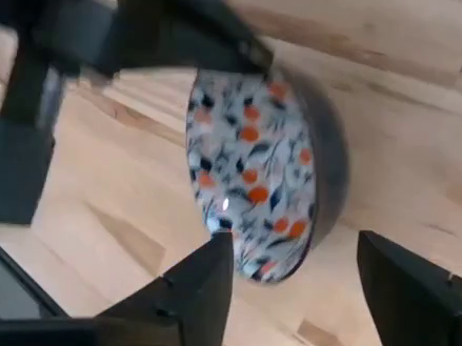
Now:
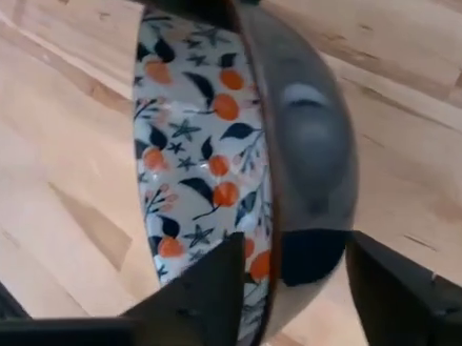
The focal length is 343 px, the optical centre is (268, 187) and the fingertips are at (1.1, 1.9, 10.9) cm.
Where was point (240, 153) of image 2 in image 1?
[264, 163]
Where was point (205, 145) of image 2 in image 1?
[238, 163]
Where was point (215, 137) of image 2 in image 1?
[244, 155]
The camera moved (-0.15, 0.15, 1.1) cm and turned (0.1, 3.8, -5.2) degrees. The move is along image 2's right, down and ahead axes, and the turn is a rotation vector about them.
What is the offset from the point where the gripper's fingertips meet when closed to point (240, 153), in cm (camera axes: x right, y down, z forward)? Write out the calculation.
In image 1: (264, 163)
Lens distortion: small
With the camera's turn undone = (264, 163) rotated by (-0.1, -3.8, 5.2) degrees = (243, 162)
Disparity in y = 162 - 153 = 9 px, too small to triangulate
Depth ≈ 15.9 cm
Right of the camera = (x - centre x) · depth / focal length = (240 - 268) · 15.9 / 343 = -1.3 cm
Down from the camera = (y - centre y) · depth / focal length = (153 - 187) · 15.9 / 343 = -1.6 cm
From the fingertips = (right, down, depth) - fingertips = (-1.3, -1.6, 15.9) - (1.1, 1.9, 10.9) = (-2.4, -3.5, 5.0) cm
Between the fingers? no
